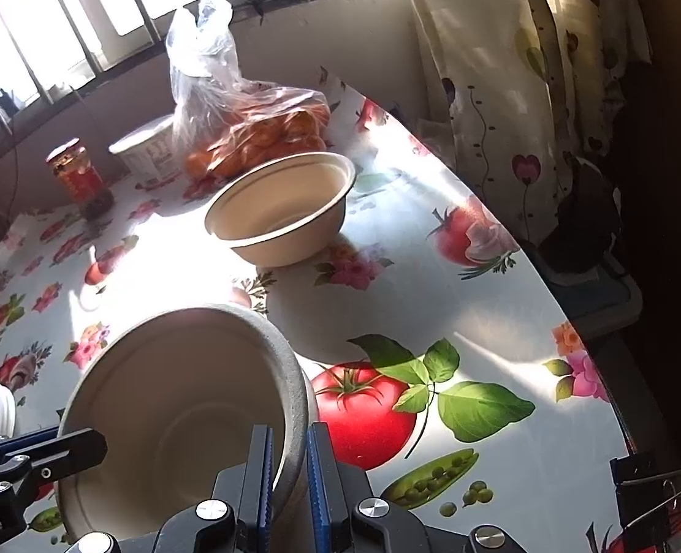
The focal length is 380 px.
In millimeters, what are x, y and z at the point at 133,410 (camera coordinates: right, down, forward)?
(-106, 67, 165)

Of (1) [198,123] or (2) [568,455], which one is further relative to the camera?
(1) [198,123]

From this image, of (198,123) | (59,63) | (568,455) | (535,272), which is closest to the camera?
(568,455)

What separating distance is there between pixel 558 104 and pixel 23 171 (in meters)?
1.050

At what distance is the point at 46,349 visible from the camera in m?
0.298

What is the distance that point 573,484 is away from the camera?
13.6cm

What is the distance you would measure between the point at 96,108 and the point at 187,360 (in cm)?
72.7

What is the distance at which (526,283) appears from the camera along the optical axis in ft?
0.737

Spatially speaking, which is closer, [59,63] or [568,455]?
[568,455]

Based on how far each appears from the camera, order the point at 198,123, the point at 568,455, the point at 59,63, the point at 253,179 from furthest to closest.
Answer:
the point at 59,63 → the point at 198,123 → the point at 253,179 → the point at 568,455

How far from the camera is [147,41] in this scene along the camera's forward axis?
597mm

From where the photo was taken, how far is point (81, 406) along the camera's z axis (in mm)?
148

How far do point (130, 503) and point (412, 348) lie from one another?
17.7cm

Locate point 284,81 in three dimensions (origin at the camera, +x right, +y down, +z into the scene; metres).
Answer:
(-0.094, -0.381, 0.656)

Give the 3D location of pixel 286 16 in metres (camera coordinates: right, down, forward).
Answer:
(-0.077, -0.500, 0.586)

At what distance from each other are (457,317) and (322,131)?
317 millimetres

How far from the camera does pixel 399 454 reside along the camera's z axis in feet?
0.557

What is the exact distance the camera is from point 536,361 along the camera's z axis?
190 mm

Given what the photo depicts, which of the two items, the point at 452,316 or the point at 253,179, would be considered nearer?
the point at 452,316

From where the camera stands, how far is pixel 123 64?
0.584m

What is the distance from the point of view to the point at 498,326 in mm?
214

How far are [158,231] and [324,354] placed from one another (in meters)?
0.293

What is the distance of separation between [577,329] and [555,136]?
1.125ft
